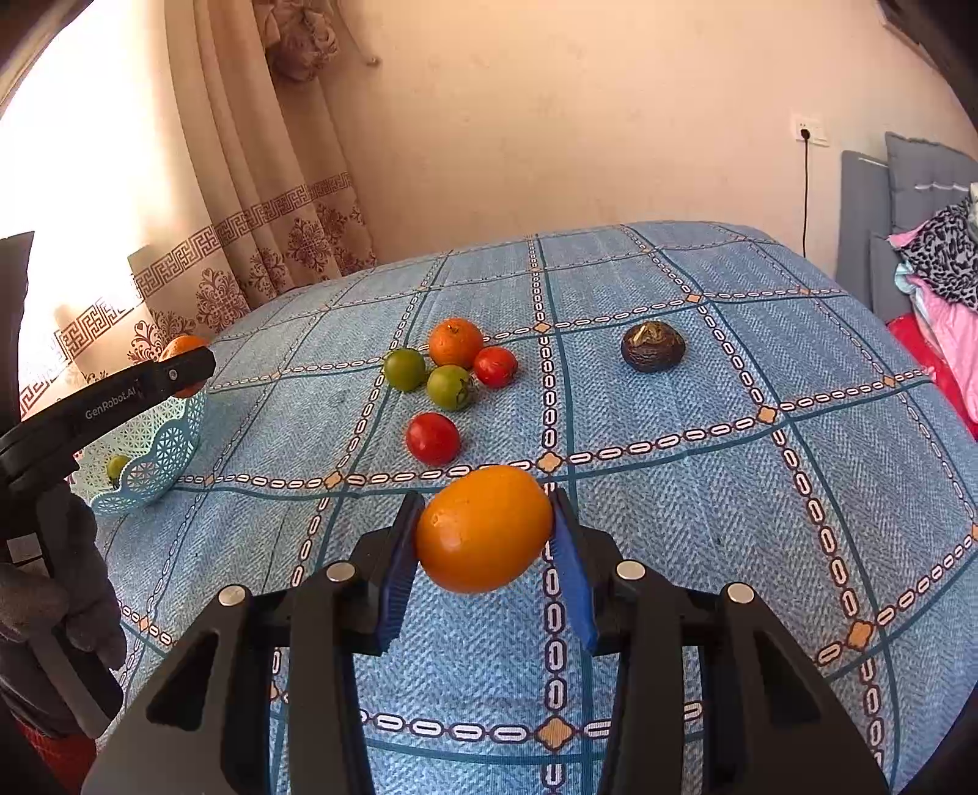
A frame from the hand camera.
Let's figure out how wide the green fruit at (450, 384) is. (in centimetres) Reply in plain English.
In reality, the green fruit at (450, 384) is 2.9 cm wide.

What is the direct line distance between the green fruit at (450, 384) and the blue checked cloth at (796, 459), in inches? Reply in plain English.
distance from the green fruit at (450, 384) to the blue checked cloth at (796, 459) is roughly 7.9 in

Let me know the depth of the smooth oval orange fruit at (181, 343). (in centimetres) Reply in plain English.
The z-distance from the camera to the smooth oval orange fruit at (181, 343) is 16.6 cm.

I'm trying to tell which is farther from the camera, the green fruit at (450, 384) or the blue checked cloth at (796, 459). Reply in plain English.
Ranking the green fruit at (450, 384) and the blue checked cloth at (796, 459) by depth, the farther comes out as the green fruit.

